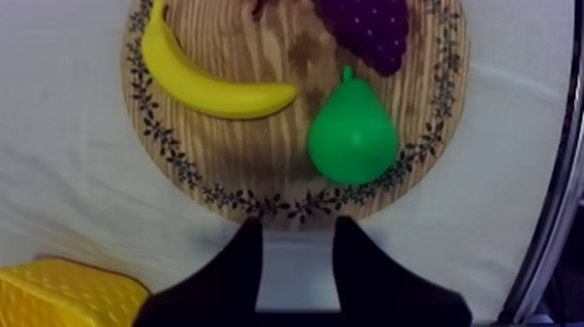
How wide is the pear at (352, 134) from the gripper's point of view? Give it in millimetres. 72 millimetres
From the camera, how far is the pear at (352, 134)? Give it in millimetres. 247 millimetres
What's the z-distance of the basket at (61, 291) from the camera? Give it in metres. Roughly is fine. 0.27 metres
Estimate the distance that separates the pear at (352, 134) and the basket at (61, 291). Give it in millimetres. 325 millimetres
